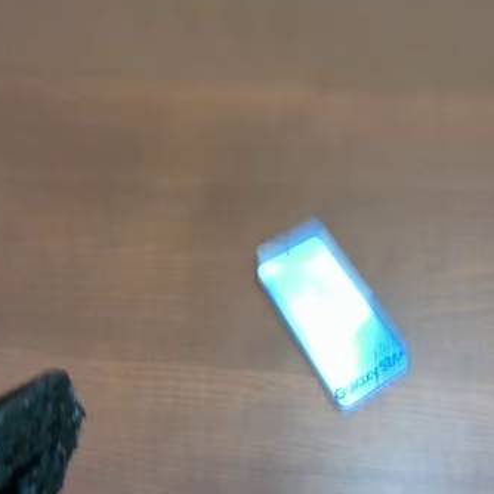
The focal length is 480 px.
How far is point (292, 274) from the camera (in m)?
0.465
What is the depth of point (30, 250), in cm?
48.8
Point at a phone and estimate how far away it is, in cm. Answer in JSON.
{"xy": [332, 311], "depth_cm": 44.4}
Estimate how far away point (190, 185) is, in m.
0.532
